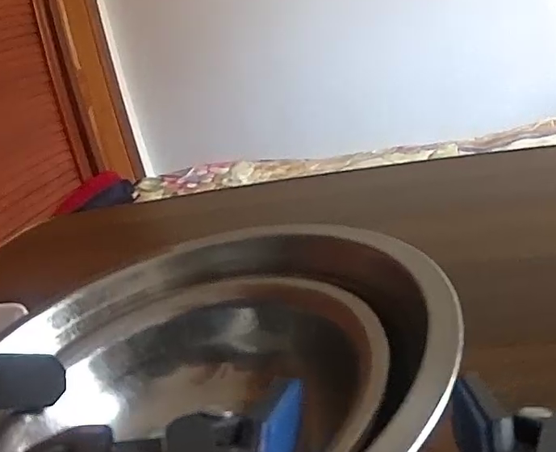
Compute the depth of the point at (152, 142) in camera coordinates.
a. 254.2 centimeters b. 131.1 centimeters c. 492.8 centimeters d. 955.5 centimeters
a.
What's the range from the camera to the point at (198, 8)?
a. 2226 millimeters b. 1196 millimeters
a.
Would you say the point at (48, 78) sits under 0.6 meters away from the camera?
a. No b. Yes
a.
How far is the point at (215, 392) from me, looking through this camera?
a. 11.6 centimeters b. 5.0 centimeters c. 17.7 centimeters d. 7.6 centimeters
c.
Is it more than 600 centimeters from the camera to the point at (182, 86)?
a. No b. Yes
a.
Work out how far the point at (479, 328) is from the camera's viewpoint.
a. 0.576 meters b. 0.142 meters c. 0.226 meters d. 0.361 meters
c.
